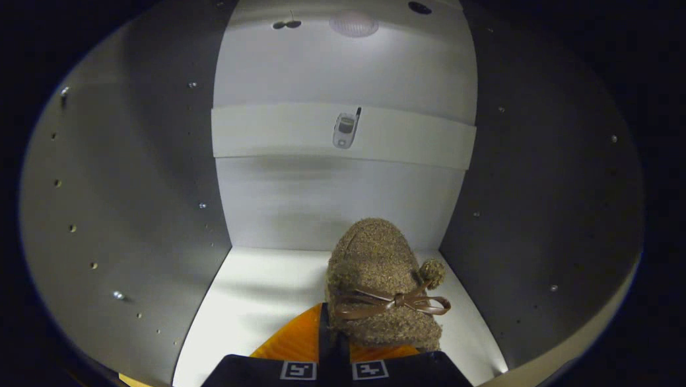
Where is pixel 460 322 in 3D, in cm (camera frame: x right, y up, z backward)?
(14.2, -16.8, -18.3)

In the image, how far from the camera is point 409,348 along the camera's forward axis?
70mm

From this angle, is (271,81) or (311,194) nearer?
(271,81)

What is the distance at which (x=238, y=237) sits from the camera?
302 millimetres

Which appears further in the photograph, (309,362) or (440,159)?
(440,159)

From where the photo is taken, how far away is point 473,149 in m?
0.260

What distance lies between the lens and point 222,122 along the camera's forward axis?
22.8cm

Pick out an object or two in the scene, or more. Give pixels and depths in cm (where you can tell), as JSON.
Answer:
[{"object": "white shoe cabinet", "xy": [126, 185]}, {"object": "white crossbar", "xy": [278, 132], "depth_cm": 24.2}]

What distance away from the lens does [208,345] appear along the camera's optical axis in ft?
0.429

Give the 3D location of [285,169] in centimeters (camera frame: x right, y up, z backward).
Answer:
(-7.1, 3.5, -26.2)

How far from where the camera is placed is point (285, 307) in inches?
8.07

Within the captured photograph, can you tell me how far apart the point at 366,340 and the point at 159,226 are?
0.189 metres

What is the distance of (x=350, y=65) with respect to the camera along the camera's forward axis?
0.217 meters

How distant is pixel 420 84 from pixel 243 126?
8.84 inches

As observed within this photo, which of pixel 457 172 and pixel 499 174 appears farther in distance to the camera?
pixel 457 172

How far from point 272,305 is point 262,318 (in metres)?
0.022

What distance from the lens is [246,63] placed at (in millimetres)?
202

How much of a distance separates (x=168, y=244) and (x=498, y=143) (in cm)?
37.7
